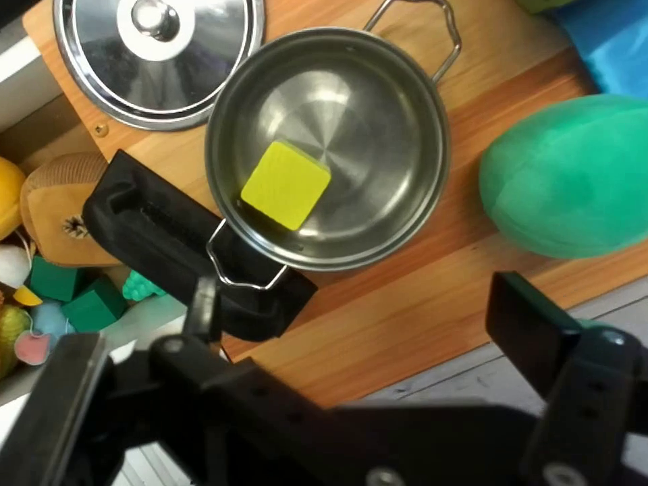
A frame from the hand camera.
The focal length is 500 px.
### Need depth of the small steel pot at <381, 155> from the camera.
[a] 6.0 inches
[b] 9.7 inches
b

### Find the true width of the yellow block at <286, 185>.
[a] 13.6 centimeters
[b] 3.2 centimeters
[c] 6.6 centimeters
b

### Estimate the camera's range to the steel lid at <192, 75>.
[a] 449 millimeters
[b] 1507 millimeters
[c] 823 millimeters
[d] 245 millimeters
d

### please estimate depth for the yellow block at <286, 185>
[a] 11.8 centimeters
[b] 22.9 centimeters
b

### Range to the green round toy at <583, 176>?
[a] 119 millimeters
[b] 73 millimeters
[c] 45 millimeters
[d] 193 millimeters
d

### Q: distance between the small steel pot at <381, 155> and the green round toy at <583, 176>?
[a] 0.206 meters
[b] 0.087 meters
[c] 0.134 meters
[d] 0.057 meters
b

